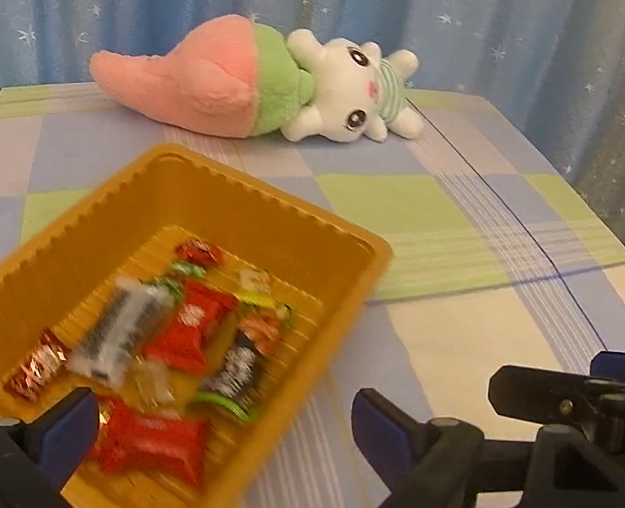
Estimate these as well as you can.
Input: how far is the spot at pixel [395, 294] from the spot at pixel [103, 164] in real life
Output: 31.8 centimetres
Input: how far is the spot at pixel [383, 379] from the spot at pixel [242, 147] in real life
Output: 31.0 centimetres
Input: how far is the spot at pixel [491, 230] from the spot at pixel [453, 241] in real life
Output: 6.0 centimetres
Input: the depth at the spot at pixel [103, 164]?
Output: 49.8 centimetres
